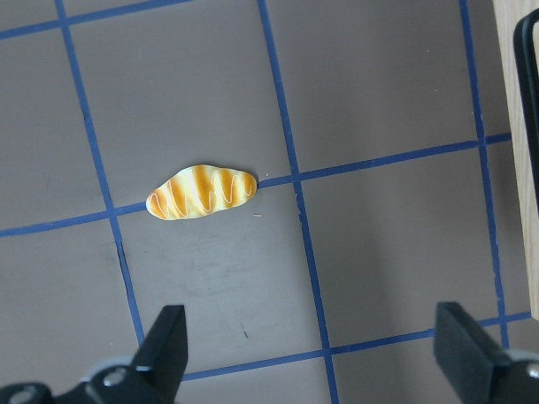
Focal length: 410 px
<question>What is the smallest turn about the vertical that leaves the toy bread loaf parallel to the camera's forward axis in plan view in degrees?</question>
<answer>70 deg.</answer>
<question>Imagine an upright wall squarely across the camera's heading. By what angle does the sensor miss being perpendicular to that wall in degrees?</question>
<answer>6 deg.</answer>
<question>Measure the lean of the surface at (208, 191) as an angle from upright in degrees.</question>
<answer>83 deg.</answer>
